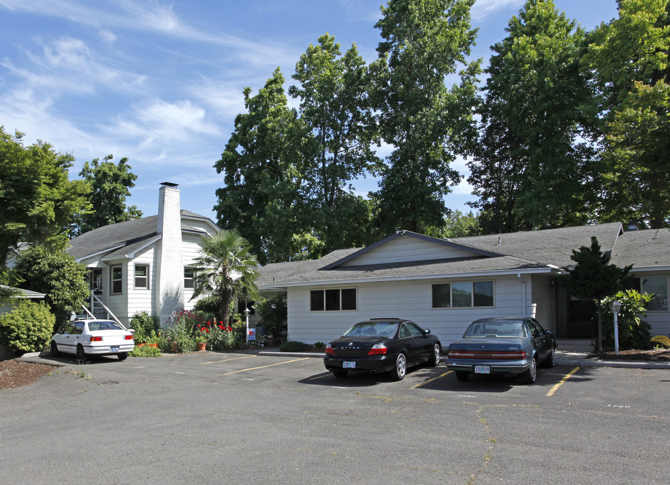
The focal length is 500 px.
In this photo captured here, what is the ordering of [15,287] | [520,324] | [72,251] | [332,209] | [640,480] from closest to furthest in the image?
[640,480], [520,324], [15,287], [72,251], [332,209]

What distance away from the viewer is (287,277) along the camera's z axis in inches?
862

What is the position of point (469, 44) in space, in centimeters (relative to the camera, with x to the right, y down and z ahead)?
(960, -1410, 3594)

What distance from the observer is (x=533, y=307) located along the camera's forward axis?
643 inches

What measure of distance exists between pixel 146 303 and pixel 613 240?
20893mm

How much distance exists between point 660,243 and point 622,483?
16.5m

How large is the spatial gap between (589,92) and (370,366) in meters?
22.7

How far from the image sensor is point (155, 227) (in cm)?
2694

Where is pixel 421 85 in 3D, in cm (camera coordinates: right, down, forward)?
(592, -1072, 3459)

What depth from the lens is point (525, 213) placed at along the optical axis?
1085 inches

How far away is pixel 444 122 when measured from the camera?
3356 cm

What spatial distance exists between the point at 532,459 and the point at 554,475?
22.0 inches

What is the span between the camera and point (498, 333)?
11.8 m

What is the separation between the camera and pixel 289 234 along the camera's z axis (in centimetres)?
3394

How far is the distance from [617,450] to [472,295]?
10906 millimetres

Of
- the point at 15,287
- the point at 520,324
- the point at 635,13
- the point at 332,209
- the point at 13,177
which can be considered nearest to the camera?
the point at 520,324

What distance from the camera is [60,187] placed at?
16.5 m

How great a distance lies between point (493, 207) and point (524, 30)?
39.2ft

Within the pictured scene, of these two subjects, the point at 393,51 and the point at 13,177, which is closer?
the point at 13,177

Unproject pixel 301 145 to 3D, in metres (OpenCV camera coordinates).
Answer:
(-2.35, -6.73, 34.94)

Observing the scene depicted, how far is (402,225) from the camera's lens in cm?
3562

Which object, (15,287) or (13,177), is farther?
(15,287)
